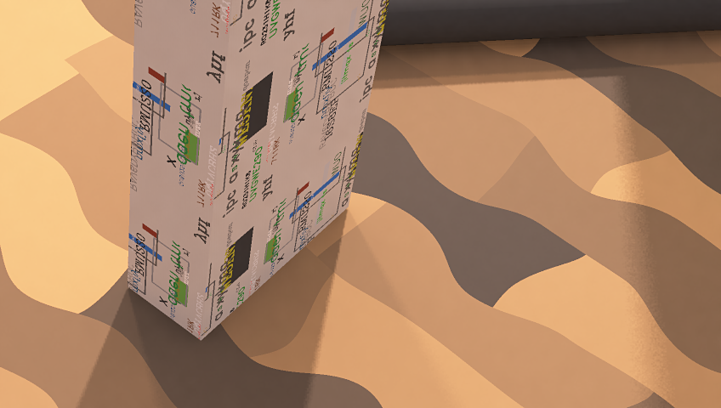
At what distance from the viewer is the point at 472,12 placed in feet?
2.08

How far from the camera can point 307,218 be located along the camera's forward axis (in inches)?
21.58

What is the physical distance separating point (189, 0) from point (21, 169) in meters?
0.18

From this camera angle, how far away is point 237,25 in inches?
16.43

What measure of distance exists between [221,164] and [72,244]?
4.46 inches

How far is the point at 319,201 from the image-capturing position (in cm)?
54.9

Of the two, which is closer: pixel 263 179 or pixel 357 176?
pixel 263 179

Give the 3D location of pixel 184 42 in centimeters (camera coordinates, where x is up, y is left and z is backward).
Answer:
(4.7, 5.1, -43.2)

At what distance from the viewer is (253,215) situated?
0.50 metres

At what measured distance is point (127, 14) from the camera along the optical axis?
634mm

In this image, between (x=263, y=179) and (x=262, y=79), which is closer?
(x=262, y=79)

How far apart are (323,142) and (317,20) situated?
0.07 m

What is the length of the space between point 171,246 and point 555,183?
17.8 cm

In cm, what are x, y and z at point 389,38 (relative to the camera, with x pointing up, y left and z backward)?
(7.1, -1.3, -63.0)

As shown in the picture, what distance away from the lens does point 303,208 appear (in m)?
0.54

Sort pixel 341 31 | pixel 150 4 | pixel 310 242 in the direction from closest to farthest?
pixel 150 4
pixel 341 31
pixel 310 242

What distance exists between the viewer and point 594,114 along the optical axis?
633mm

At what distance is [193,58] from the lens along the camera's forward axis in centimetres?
43.3

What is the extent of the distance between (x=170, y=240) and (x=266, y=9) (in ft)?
0.35

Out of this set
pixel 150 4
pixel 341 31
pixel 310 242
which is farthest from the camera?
pixel 310 242

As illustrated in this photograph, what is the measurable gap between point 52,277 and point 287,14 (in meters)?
0.16

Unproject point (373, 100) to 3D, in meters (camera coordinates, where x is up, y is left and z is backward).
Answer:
(0.044, -0.006, -0.621)
